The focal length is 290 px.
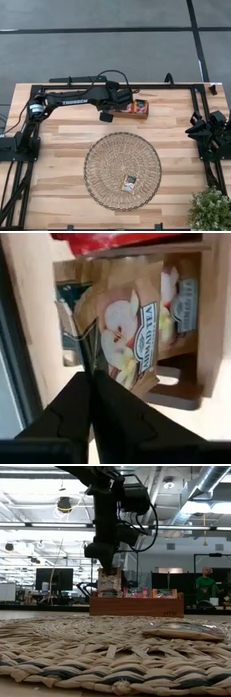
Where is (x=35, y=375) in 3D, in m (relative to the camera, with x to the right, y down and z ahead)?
(-0.078, 0.026, 0.273)

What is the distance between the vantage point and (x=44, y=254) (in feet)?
0.703

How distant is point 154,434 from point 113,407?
1.6 cm

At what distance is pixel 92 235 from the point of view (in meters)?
0.122

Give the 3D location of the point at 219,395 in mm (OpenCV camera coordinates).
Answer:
(66, 31, 203)

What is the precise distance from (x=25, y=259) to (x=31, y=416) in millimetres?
151

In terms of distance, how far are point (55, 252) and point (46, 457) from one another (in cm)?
19.9

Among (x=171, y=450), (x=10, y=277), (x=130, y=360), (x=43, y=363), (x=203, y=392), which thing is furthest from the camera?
(x=43, y=363)

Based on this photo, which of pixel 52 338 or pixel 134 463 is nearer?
pixel 134 463

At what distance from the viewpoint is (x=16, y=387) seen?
0.272 m

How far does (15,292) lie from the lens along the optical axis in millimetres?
242

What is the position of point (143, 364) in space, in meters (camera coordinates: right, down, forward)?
(0.012, 0.007, 0.132)

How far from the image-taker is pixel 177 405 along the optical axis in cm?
15.2

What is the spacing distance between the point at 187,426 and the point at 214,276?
0.126 metres

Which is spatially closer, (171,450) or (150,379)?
(171,450)

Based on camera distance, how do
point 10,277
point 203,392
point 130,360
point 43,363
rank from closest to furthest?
point 130,360, point 203,392, point 10,277, point 43,363

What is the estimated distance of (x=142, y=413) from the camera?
74 mm

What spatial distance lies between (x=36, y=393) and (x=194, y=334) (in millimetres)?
177

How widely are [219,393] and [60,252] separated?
147 mm

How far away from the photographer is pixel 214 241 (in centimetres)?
12.7

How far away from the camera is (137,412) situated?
0.074m

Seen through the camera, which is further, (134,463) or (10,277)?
(10,277)

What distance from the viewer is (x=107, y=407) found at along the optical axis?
7.8cm
